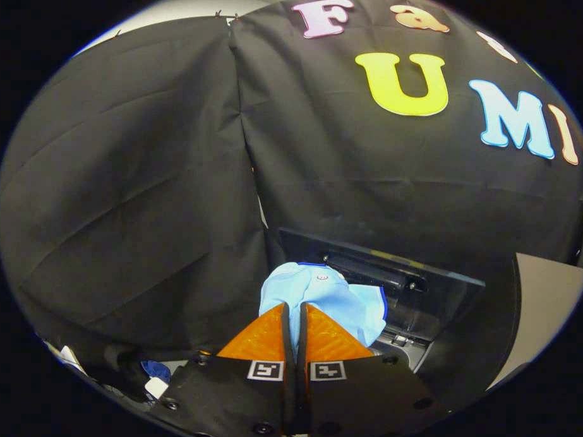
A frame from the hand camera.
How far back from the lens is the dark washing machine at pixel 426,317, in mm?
256 millimetres.

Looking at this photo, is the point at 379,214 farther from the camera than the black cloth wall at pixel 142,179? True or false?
True.

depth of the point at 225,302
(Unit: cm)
83.5 centimetres.

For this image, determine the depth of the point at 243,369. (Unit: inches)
2.3 inches.

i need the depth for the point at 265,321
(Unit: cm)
10.9 centimetres.

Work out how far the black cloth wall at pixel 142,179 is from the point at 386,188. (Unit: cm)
87.2 centimetres.

